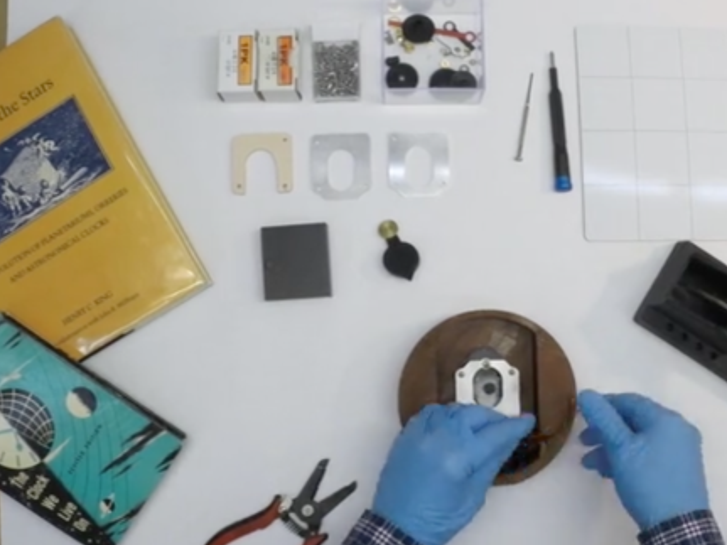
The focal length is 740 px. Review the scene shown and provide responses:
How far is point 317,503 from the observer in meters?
0.89

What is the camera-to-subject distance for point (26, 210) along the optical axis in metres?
0.91

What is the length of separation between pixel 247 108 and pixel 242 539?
1.75 feet

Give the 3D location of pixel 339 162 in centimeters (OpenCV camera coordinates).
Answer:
(-3, -14, 94)

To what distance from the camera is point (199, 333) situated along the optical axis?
91cm

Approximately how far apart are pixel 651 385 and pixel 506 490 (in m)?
0.22

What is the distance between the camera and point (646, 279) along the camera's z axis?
925 millimetres

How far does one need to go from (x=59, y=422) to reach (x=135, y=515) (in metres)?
0.14

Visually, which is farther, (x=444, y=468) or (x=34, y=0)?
(x=34, y=0)

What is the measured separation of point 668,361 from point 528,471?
228mm

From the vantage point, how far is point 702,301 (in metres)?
0.90

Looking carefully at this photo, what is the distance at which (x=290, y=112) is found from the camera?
3.09 feet

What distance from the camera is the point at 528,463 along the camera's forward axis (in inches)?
34.1

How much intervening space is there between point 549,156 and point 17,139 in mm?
669

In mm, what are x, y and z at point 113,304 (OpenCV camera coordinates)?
(-307, 39, 907)

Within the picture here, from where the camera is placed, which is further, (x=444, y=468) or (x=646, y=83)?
(x=646, y=83)

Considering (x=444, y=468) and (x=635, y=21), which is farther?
(x=635, y=21)

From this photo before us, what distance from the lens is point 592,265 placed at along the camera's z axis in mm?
925

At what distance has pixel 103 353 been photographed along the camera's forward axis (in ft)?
3.01

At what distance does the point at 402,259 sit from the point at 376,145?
154mm

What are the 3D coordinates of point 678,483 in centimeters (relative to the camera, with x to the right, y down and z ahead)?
(35, 23, 82)
